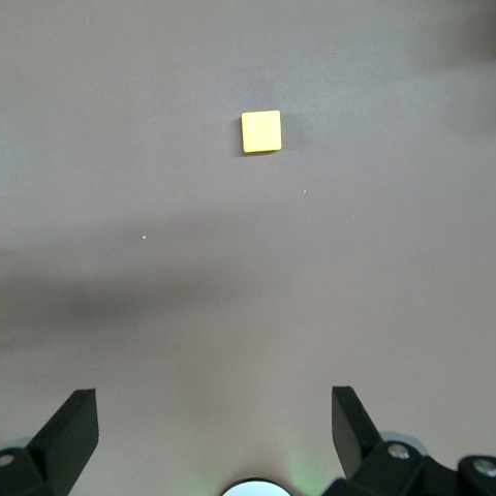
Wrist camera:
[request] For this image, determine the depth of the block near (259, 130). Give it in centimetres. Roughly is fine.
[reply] 51 cm.
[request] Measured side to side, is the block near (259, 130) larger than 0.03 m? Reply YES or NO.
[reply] YES.
